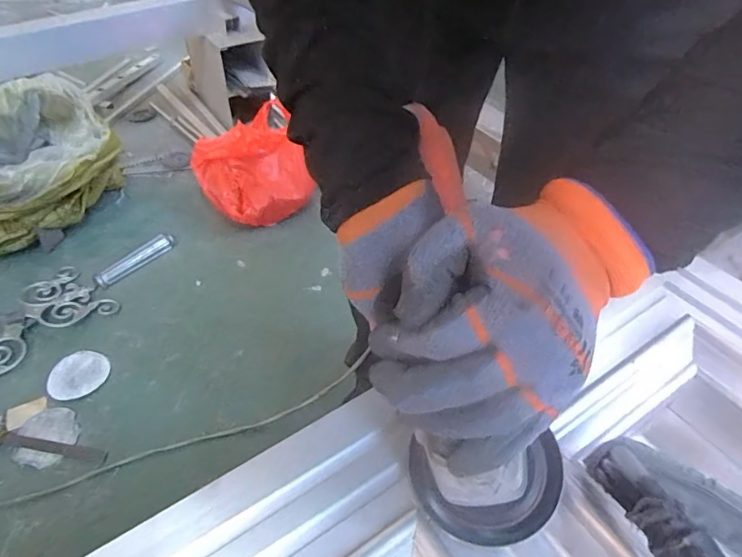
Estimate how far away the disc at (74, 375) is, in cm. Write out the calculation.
Edge pixels: (46, 391), (109, 360)
Real size ≈ 14.2 cm
Size in the image = √((109 − 46)² + (391 − 360)²) = 70 px
Focal length ≈ 480 px
Depth = focal length × real size / size in the image = 480 × 14.2 / 70 = 97.4 cm
